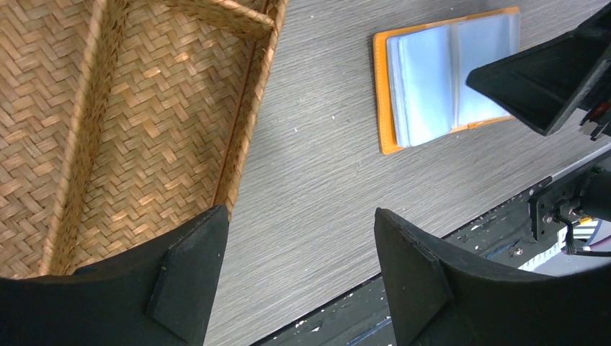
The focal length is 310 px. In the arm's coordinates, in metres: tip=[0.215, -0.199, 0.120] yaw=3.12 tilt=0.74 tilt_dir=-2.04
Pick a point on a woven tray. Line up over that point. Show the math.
Woven tray: at (134, 76)
Where the gripper would land: (250, 169)
Gap right in the picture ≈ -0.074 m
Gap up in the picture ≈ 0.068 m
Picture right, in the arm's axes = (cos(yaw), sin(yaw)) = (cos(3.12), sin(3.12)) = (-1.000, 0.022)
Picture up, in the arm's axes = (-sin(yaw), cos(yaw)) = (-0.022, -1.000)
Move = gap right × picture right + gap up × picture up = -0.074 × (-1.000, 0.022) + 0.068 × (-0.022, -1.000) = (0.073, -0.070) m
Goal = tip + move = (0.215, -0.199) + (0.073, -0.070) = (0.288, -0.269) m
Distance to move = √(0.073² + (-0.070)²) = 0.101 m
Lined up before the move (within 0.02 m)? 0.101 ≥ 0.02, so no
